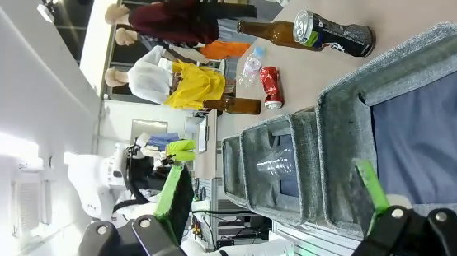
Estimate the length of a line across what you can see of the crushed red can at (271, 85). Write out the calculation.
True span ~ 12.3 cm
Edge pixels: (268, 67), (275, 108)
Span in the image = sqrt((275 - 268)**2 + (108 - 67)**2) = 42 px
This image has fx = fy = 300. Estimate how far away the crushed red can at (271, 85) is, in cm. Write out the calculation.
Distance = focal length * true span / span in the image = 300 * 12.3 / 42 = 87.9 cm
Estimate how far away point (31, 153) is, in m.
2.38
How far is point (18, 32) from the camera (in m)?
2.05
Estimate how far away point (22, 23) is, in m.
2.13
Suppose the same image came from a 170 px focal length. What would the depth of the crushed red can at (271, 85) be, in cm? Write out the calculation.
Distance = focal length * true span / span in the image = 170 * 12.3 / 42 = 49.8 cm
